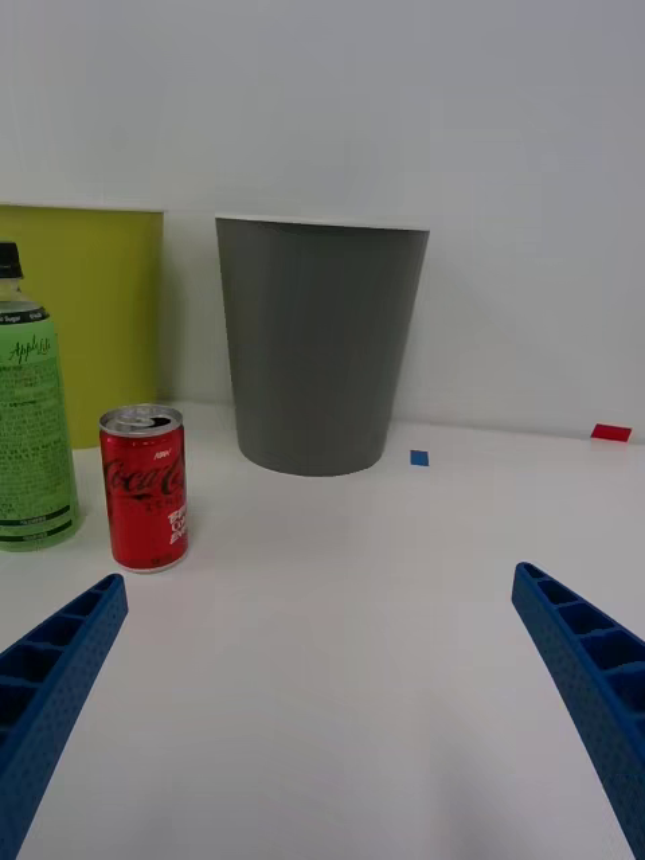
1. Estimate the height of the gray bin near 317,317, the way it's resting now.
223 mm
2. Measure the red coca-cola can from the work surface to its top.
105 mm
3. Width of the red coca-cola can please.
49 mm
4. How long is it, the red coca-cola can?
112 mm
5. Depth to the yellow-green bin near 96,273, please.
474 mm
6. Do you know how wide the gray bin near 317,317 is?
166 mm
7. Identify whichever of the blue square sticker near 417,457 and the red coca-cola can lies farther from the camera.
The blue square sticker
